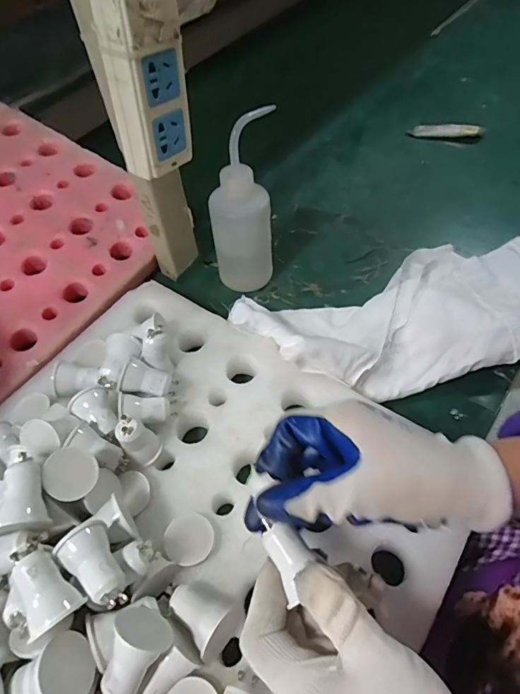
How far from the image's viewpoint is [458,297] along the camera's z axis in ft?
1.465

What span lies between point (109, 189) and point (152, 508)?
39.1 cm

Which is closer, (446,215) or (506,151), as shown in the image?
(446,215)

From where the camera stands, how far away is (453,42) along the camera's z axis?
0.853 meters

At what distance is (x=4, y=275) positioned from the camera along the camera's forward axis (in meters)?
0.474

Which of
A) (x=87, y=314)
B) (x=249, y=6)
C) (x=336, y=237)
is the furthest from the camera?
(x=249, y=6)

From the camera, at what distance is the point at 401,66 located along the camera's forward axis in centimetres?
80.1

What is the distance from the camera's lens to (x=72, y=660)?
9.61 inches

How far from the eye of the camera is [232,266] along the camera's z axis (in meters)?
0.479

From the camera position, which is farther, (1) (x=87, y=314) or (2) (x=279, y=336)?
(1) (x=87, y=314)

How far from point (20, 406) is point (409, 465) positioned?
327 millimetres

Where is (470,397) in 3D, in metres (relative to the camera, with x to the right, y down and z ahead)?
(0.196, 0.047, 0.416)

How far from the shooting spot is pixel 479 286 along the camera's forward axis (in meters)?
0.473

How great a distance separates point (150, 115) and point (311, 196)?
0.300m

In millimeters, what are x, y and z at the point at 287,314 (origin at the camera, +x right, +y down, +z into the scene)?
(29, -35, 471)

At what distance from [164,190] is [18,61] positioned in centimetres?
63.8

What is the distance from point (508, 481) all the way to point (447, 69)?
818mm

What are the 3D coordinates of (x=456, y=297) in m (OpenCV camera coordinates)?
(0.197, -0.050, 0.447)

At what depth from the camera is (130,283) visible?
0.485 m

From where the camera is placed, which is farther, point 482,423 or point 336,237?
point 336,237

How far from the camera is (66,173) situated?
549 mm

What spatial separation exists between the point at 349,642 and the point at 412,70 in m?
0.887

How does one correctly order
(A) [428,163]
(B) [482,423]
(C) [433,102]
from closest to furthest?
1. (B) [482,423]
2. (A) [428,163]
3. (C) [433,102]
